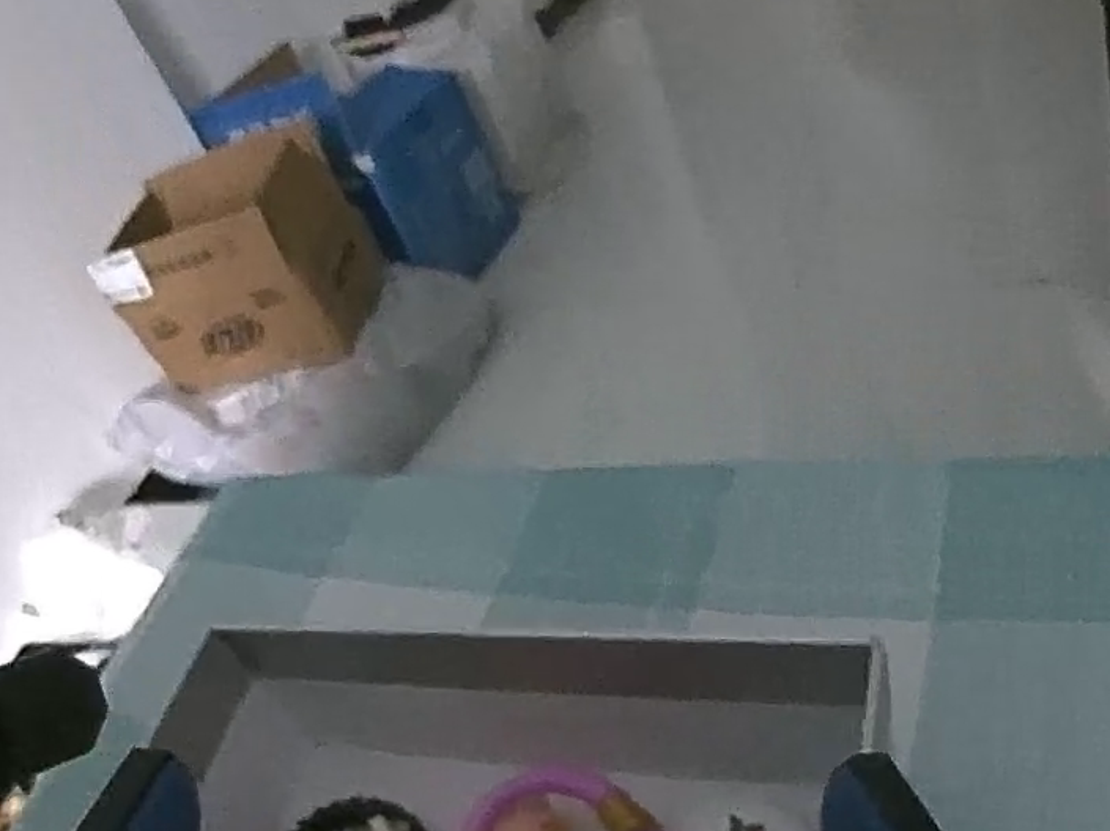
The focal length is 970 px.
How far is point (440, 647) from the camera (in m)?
0.234
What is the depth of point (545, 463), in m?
1.033
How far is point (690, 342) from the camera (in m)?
1.089
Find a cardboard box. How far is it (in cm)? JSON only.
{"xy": [247, 265], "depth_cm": 100.1}
